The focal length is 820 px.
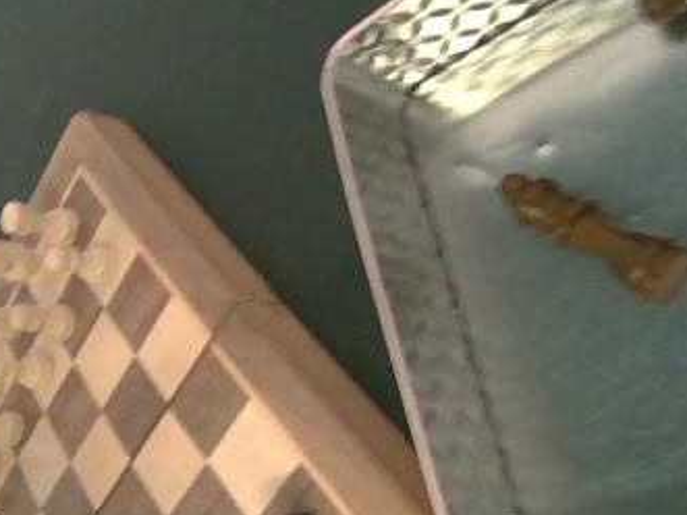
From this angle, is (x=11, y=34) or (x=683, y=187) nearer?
(x=683, y=187)

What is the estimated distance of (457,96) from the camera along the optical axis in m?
0.274

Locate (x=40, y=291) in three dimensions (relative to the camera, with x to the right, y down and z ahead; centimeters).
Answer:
(-14.0, 1.6, 36.1)

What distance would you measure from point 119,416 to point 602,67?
0.213 meters

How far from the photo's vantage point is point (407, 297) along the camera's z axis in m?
0.234

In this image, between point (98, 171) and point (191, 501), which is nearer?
point (191, 501)

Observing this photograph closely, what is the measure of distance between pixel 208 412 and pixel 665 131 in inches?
6.71

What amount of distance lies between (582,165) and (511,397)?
0.071 m

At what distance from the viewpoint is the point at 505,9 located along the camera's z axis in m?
0.253

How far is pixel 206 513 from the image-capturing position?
282mm

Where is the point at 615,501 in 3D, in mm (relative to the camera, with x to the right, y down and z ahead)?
(72, 66, 227)

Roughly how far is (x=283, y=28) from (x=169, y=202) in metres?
0.083

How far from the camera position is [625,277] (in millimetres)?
220

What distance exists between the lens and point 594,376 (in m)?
0.235

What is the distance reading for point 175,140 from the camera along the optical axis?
0.358 m

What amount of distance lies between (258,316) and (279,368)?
0.074 feet

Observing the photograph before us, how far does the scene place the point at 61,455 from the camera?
336mm

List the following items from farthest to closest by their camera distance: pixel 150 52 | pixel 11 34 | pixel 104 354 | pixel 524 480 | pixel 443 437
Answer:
pixel 11 34, pixel 150 52, pixel 104 354, pixel 524 480, pixel 443 437

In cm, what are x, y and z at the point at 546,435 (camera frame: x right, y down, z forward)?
(5.7, 5.1, 24.0)

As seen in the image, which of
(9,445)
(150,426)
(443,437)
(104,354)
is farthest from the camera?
(9,445)

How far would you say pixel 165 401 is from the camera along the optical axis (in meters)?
0.302

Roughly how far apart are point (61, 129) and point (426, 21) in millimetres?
240

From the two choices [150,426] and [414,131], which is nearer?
[414,131]
